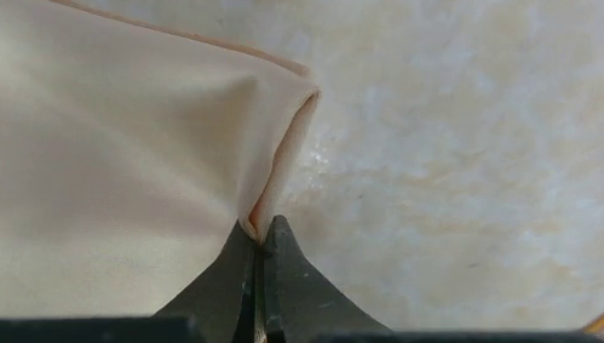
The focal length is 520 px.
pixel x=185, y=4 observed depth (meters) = 0.313
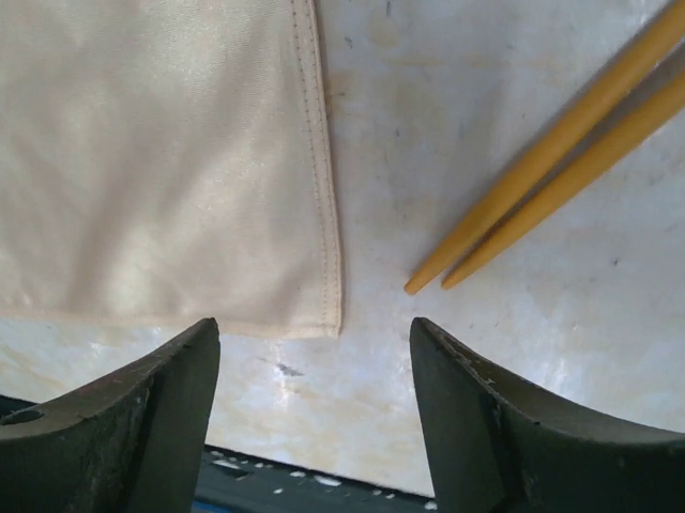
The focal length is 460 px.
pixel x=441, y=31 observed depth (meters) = 0.128
